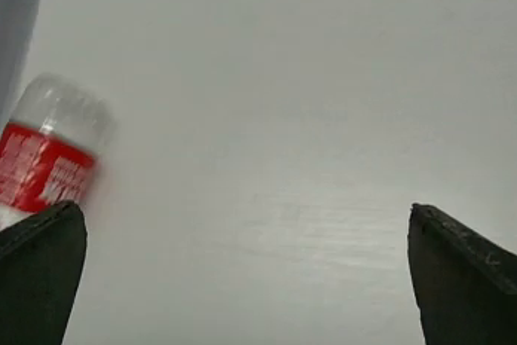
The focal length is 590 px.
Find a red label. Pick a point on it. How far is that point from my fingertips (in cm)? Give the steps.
Where the fingertips would meet: at (244, 217), depth ~ 14.9 cm
Red label: at (36, 171), depth ~ 36.2 cm
Forward = object depth - fingertip depth = 36.2 - 14.9 = 21.3 cm
Right of the fingertips ~ -13.7 cm
Down from the fingertips ~ -0.4 cm
Straight-line distance = sqrt(forward**2 + right**2 + down**2) = sqrt(21.3**2 + (-13.7)**2 + (-0.4)**2) = 25.3 cm
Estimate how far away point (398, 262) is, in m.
0.398
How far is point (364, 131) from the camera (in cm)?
42.4
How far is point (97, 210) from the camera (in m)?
0.418
